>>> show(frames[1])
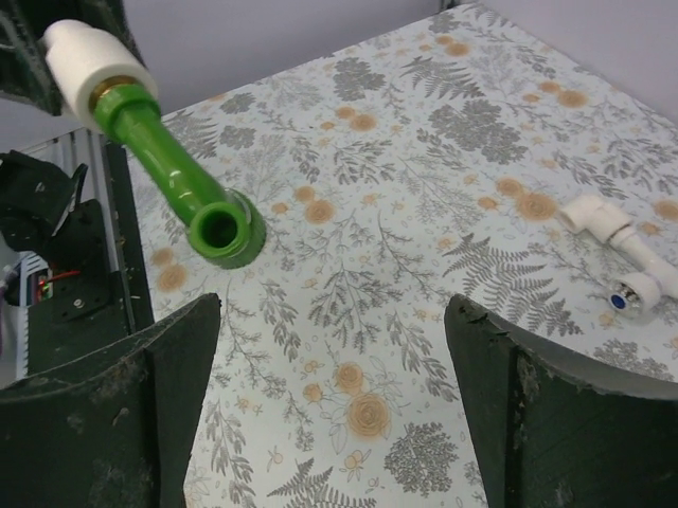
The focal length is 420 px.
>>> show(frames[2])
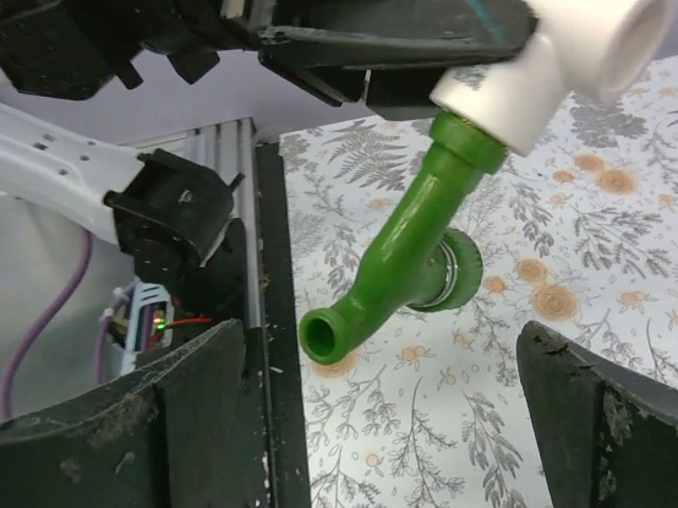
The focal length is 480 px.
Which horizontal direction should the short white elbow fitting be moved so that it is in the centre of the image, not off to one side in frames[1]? Left
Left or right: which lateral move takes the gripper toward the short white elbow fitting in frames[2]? Right
